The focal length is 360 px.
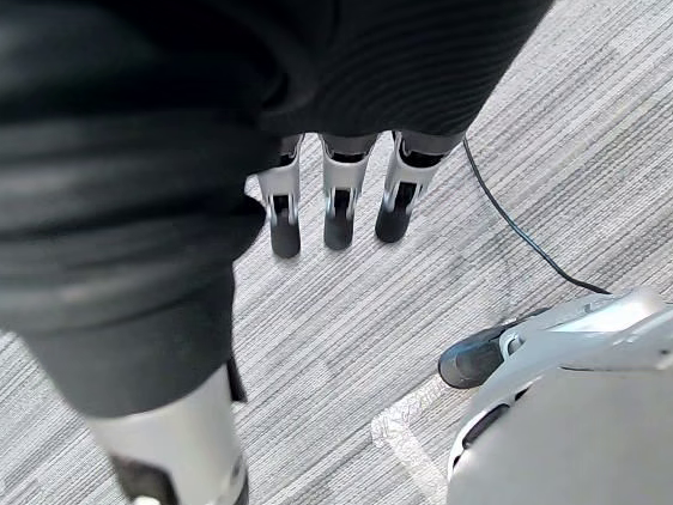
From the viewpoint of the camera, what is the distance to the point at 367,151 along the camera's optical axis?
0.439 ft

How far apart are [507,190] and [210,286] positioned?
22.67 inches

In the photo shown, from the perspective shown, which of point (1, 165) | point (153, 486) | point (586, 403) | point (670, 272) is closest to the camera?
point (1, 165)

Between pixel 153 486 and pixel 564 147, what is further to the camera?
pixel 564 147

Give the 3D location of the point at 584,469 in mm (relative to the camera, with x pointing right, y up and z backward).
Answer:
(90, -79, -134)

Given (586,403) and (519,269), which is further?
(519,269)

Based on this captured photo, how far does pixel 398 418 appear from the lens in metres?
0.555

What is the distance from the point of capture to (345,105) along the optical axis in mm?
79

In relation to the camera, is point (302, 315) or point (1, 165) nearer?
point (1, 165)

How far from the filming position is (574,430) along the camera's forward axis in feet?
0.502

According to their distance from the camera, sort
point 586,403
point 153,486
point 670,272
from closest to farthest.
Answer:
1. point 153,486
2. point 586,403
3. point 670,272

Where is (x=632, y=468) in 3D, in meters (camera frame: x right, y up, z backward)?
(0.099, -0.073, -0.124)

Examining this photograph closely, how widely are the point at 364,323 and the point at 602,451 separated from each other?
44.9cm

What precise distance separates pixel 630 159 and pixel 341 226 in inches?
21.53

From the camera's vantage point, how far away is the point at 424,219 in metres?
0.578

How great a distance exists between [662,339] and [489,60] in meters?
0.171

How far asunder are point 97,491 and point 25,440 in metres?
0.226

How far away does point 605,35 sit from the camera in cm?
55.0

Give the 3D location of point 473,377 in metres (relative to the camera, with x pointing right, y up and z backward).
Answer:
(0.181, -0.167, -0.490)

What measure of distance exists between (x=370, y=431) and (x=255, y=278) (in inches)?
12.31

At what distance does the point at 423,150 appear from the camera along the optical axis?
0.115 meters

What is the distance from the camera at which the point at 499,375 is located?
27.8cm

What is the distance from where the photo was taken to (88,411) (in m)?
0.055
